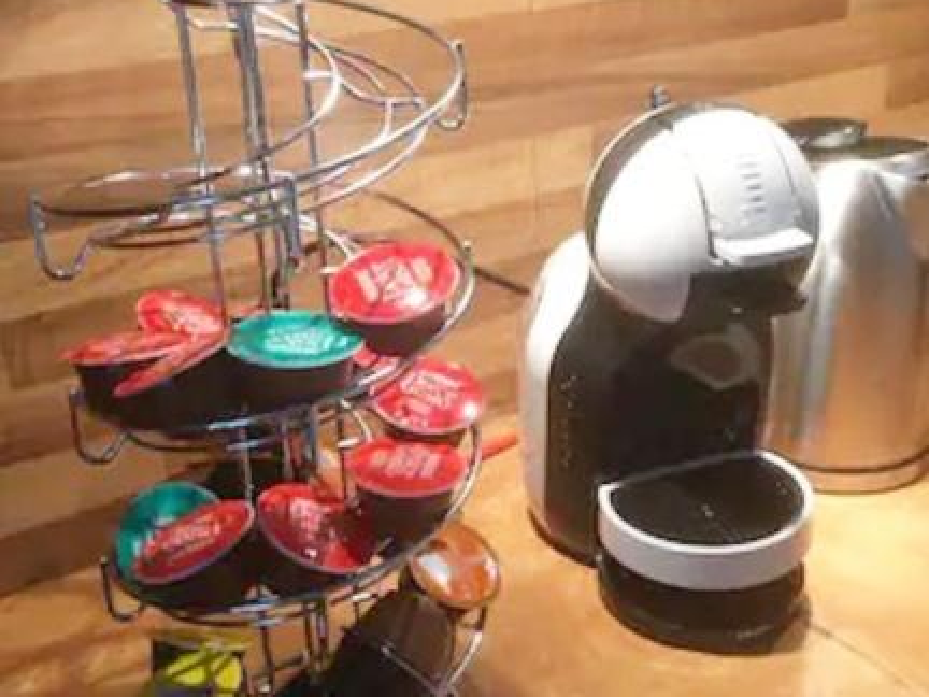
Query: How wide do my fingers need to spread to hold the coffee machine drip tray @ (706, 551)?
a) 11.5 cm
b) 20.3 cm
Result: a
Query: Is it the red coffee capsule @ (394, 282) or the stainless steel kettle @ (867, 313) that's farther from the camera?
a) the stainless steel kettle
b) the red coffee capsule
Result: a
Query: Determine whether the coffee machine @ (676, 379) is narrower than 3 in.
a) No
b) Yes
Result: a
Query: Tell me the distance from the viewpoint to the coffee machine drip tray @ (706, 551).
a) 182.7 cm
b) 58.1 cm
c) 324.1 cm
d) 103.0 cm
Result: d
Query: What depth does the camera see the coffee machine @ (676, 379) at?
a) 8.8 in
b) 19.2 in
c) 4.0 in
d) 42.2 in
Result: d
